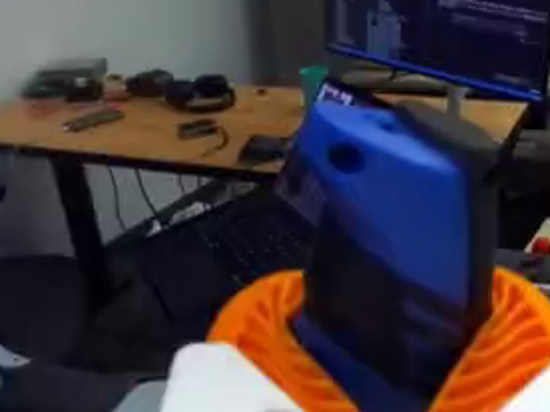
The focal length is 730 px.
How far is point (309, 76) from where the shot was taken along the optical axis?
6.238 feet

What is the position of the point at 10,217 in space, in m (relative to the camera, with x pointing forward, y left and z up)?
(2.542, 0.858, -0.042)

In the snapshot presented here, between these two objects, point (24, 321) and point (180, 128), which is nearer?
point (24, 321)

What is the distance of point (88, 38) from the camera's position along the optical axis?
9.035ft

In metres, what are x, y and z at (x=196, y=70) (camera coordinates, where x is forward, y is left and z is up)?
(3.292, 0.334, 0.594)

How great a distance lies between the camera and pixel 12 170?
8.335 feet

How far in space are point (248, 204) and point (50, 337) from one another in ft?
2.075

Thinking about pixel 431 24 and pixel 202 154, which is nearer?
pixel 431 24

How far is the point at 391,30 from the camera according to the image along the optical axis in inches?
64.35

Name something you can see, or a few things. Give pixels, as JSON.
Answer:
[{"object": "thick bright-blue cylindrical screwdriver", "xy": [395, 241]}]

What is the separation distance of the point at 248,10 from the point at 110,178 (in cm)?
115.3

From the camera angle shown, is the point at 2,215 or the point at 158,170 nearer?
the point at 158,170

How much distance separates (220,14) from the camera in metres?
3.401

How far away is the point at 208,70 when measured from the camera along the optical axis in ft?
11.028

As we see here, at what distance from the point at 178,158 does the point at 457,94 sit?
26.15 inches

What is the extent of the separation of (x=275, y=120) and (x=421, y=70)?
0.457 metres

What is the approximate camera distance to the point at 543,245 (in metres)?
0.965

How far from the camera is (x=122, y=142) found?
189.8 centimetres
